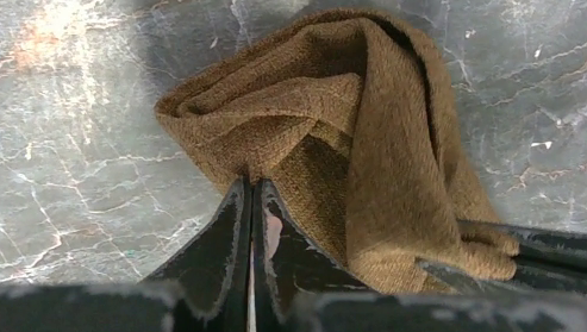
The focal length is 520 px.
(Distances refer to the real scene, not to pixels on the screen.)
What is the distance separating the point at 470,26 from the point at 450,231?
0.258ft

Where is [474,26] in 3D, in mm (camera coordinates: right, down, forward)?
(62, -48, 178)

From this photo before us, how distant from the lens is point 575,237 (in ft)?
0.447

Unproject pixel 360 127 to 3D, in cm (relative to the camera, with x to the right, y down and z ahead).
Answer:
(1.9, -1.1, 14.9)

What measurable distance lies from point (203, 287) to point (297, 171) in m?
0.085

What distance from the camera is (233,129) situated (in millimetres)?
144

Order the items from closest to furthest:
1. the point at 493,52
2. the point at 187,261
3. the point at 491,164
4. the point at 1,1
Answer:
1. the point at 187,261
2. the point at 1,1
3. the point at 493,52
4. the point at 491,164

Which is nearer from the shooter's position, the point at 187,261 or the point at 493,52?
the point at 187,261

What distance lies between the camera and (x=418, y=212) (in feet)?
0.458

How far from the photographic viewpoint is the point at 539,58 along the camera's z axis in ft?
0.629

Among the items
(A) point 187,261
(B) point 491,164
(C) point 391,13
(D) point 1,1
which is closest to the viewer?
(A) point 187,261

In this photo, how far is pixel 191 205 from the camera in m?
0.191

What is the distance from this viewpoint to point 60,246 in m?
0.187

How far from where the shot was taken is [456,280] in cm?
14.9

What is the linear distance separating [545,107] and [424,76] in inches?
3.05

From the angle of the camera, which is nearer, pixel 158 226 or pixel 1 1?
pixel 1 1

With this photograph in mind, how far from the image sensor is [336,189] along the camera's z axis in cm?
16.2

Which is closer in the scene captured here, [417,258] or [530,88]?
[417,258]

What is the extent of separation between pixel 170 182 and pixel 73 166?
0.111 feet

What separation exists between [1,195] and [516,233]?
0.162 m

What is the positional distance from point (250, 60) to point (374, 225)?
6.3 centimetres

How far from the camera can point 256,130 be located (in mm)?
144

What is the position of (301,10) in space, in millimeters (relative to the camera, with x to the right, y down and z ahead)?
(2, -50, 161)
